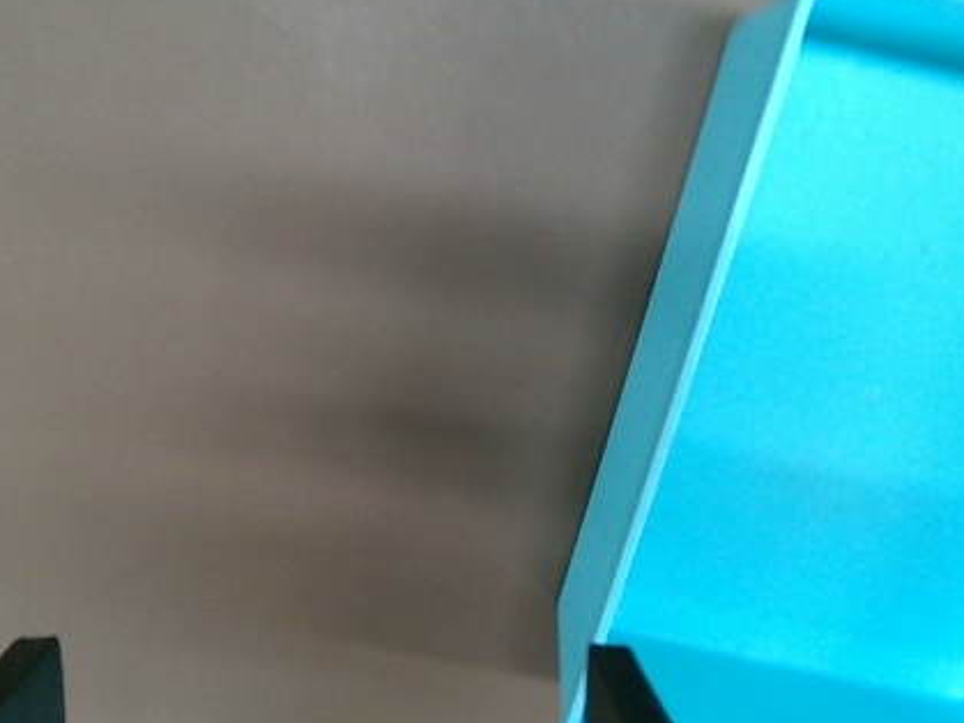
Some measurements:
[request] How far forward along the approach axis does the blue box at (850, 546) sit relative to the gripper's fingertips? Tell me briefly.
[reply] Around 26.4 centimetres to go.
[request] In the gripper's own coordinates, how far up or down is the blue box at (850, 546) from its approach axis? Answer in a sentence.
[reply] Shift 7.2 centimetres down.
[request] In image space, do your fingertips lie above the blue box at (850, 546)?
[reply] No.
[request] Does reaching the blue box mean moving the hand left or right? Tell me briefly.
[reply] Right, no doubt.
